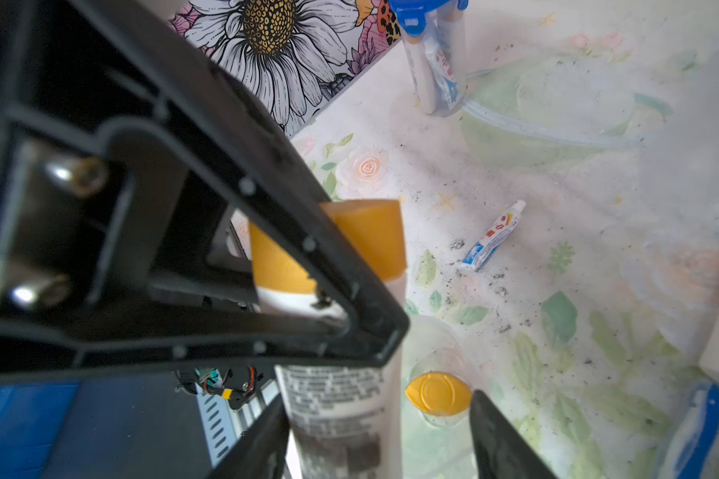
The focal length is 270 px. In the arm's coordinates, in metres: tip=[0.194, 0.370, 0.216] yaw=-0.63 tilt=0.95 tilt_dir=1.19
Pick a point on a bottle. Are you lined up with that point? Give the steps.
Bottle: pixel (334, 397)
Going straight down, the gripper lands at: (380, 403)
Error right in the picture ≈ -0.002 m
Error up in the picture ≈ 0.002 m
Picture right, in the arm's axes = (cos(yaw), sin(yaw)) = (cos(-0.63), sin(-0.63)) = (0.808, -0.589)
Picture up, in the arm's axes = (-sin(yaw), cos(yaw)) = (0.589, 0.808)
Move = error right · picture right + error up · picture up = -0.002 · (0.808, -0.589) + 0.002 · (0.589, 0.808) = (0.000, 0.003) m
Target = tip + move = (0.194, 0.370) + (0.000, 0.003) = (0.194, 0.373) m
Length of the move = √(0.000² + 0.003²) = 0.003 m
Lined up (within 0.02 m)? 0.003 < 0.02, so yes
